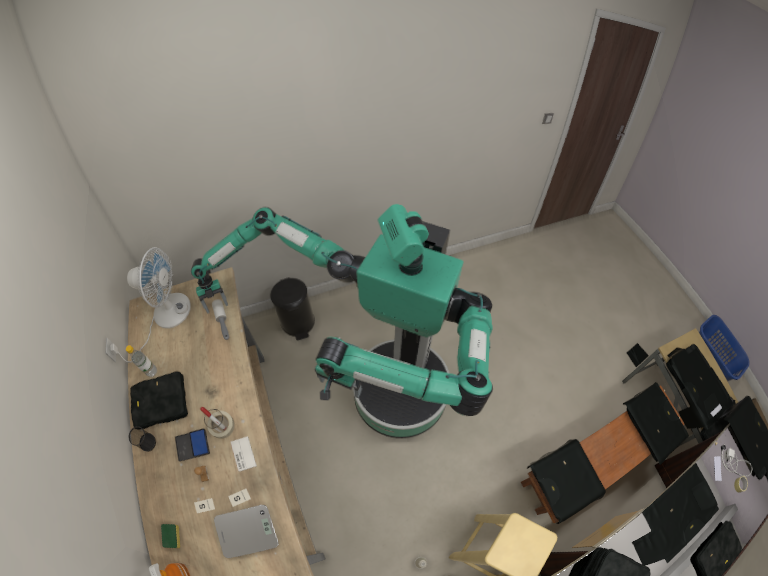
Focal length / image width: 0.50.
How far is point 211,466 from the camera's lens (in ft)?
4.174

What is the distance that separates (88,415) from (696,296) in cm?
442.9

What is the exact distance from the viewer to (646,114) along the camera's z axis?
2634mm

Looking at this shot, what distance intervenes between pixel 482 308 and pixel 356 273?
0.451m

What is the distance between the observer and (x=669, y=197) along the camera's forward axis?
2.836 m

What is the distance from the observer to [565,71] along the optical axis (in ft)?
6.742

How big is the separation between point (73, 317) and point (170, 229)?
2.936 ft

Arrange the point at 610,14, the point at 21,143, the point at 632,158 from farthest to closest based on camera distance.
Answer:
the point at 632,158 > the point at 610,14 > the point at 21,143

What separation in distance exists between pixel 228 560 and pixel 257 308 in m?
1.910

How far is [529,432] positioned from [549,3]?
2627 millimetres

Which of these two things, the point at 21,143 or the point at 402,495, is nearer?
the point at 21,143

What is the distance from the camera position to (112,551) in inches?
33.05

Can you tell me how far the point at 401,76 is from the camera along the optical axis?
5.835 feet

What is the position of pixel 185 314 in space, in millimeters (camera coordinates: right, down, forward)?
(-961, 128, 1681)

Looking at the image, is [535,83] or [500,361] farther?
[500,361]

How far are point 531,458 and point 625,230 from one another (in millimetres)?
2632

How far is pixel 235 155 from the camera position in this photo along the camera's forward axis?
178.0 centimetres

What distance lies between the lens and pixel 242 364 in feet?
5.088

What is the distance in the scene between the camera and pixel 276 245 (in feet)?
7.760

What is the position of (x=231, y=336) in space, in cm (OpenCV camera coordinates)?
(-69.1, 22.0, 163.4)

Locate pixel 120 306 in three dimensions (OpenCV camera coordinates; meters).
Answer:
(-1.351, 0.095, 1.642)

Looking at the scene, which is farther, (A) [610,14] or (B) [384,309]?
(A) [610,14]

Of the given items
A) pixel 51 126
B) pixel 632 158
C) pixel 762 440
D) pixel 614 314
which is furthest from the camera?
pixel 632 158
